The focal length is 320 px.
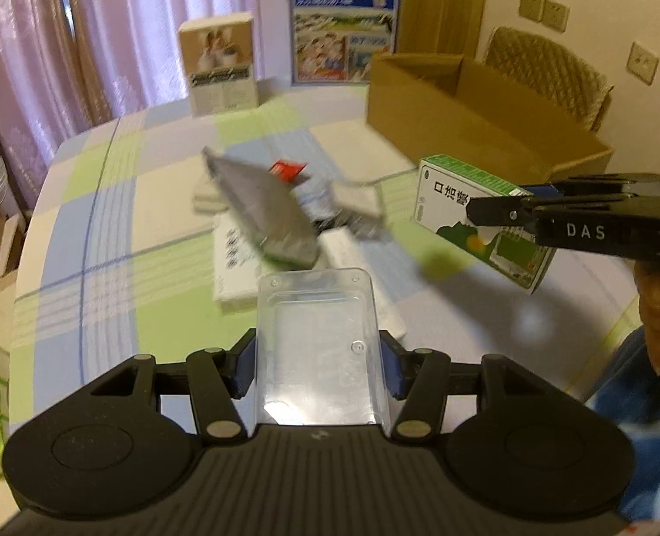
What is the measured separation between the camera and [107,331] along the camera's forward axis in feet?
0.880

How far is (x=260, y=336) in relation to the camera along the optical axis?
13.8cm

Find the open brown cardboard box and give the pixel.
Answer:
(478,112)

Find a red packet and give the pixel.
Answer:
[287, 170]

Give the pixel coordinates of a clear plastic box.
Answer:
(321, 329)

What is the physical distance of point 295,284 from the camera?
0.508 feet

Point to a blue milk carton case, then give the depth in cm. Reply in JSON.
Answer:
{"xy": [343, 29], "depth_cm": 53.3}

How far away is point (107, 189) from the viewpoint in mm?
402

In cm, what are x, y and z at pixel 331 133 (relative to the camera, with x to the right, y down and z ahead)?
(0.4, -21.8, 49.7)

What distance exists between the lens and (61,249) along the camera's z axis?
1.076 ft

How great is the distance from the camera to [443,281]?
0.322 meters

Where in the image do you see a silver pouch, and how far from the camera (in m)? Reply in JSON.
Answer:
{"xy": [265, 212], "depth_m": 0.275}

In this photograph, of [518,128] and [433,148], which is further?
[518,128]

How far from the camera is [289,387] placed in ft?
0.404

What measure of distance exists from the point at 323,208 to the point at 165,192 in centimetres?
21.9

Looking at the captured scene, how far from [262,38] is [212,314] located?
4.537 feet

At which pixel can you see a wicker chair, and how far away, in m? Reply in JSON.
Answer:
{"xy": [552, 72], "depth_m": 0.612}

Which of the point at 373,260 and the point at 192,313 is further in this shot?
the point at 373,260

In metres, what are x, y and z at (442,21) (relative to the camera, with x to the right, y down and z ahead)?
(0.344, -0.727, 0.718)

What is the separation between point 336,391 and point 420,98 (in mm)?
379

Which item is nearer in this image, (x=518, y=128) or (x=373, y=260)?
(x=373, y=260)

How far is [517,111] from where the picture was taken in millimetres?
432

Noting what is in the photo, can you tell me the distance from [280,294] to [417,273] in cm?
21.0
